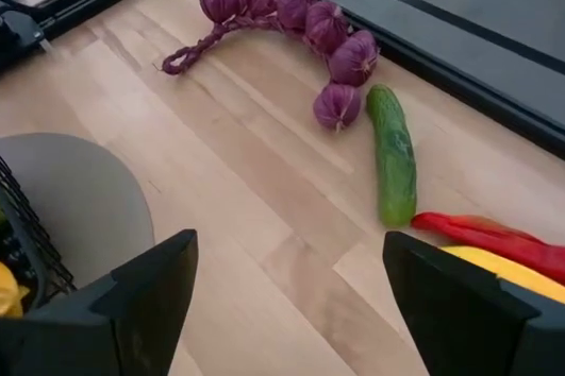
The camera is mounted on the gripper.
Shift the hand to face the red chili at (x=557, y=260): how much over and up or down? Measure in inches. Just the number. Count right and up as positive.
[8.6, -3.7]

How far away from the viewer does the red chili sit? Measure in inches. Just the number.
10.5

